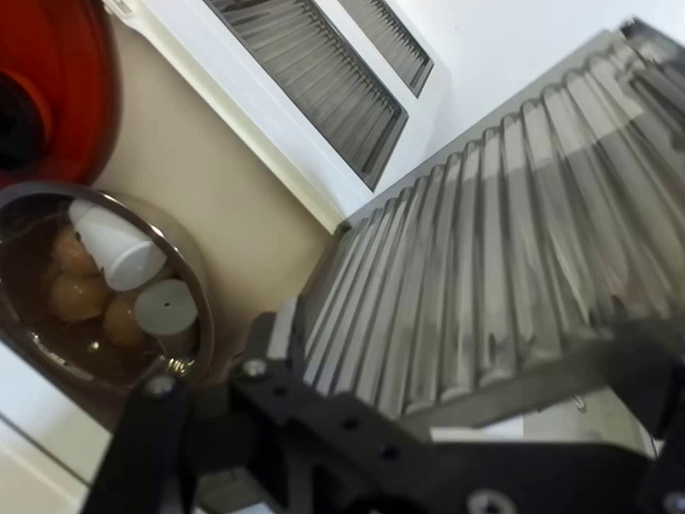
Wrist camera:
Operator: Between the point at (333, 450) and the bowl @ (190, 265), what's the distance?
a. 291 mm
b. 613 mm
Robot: a
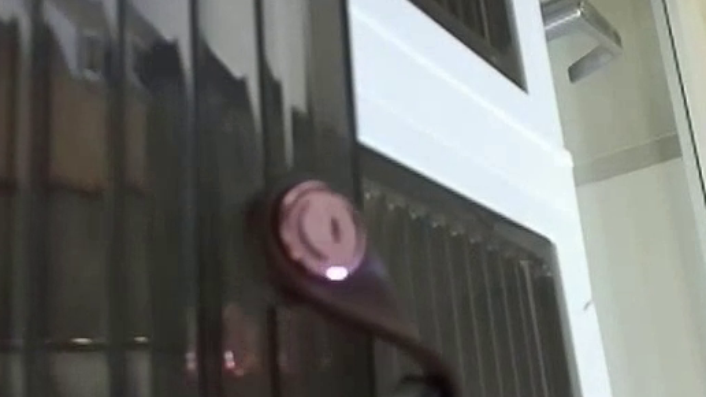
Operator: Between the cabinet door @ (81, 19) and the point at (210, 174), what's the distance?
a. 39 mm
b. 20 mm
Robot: a
